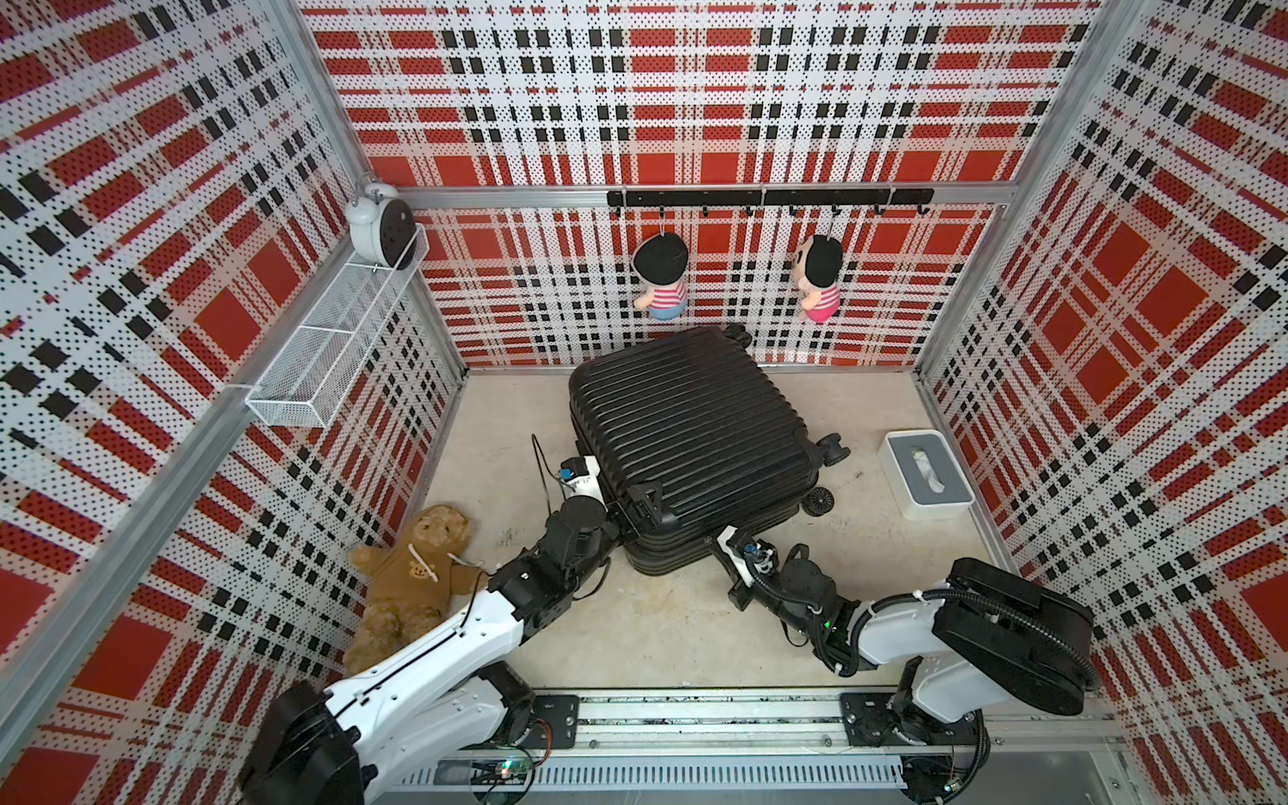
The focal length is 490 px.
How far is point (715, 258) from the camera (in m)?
1.061
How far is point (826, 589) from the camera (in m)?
0.640
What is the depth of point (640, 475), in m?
0.784
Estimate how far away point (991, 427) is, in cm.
103.0
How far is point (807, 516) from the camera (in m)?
0.977
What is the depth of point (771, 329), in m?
1.230
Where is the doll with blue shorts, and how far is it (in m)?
(659, 259), 0.939 m
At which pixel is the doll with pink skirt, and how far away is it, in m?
(820, 261), 0.976 m
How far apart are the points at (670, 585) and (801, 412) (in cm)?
39.1
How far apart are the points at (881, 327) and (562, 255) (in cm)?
76.8
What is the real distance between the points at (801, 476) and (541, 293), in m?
0.708
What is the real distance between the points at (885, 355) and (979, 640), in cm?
91.6
